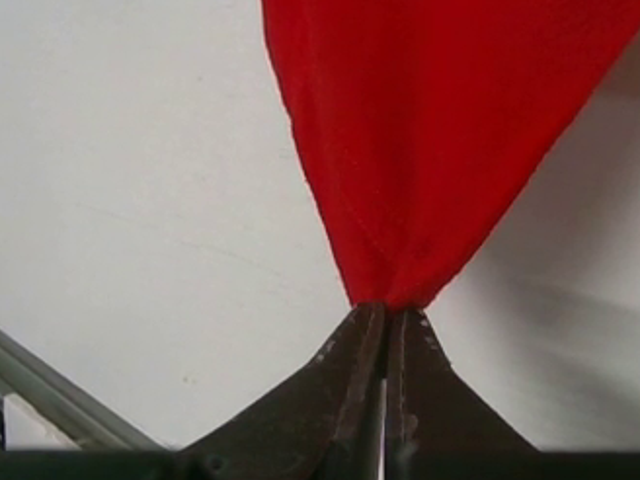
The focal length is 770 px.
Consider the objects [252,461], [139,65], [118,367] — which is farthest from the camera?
[118,367]

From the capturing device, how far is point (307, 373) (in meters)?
0.110

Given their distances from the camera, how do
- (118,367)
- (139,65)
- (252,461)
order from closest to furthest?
(252,461), (139,65), (118,367)

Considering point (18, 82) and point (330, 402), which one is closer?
point (330, 402)

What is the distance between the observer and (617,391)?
0.162 metres

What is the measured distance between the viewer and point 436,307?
0.204m

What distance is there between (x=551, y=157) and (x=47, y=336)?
0.334 m

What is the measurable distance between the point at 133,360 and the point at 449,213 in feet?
0.768

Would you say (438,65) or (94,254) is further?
(94,254)

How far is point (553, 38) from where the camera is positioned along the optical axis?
0.503 feet

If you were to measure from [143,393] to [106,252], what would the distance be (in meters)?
0.066

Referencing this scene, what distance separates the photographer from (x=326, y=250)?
0.238m

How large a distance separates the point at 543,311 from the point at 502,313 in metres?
0.012

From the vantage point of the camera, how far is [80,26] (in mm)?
359

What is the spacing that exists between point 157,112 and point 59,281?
13.8 centimetres

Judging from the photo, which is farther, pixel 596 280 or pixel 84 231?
pixel 84 231

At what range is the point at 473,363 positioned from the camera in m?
0.195

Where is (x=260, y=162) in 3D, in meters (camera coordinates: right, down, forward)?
(-0.019, -0.026, 0.260)

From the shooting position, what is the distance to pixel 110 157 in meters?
0.347

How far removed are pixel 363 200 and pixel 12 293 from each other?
1.193ft

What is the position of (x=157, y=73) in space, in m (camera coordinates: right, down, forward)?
(-0.062, -0.065, 0.308)

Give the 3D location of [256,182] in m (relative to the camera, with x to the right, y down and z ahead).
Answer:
(-0.021, -0.019, 0.263)

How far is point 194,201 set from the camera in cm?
29.6
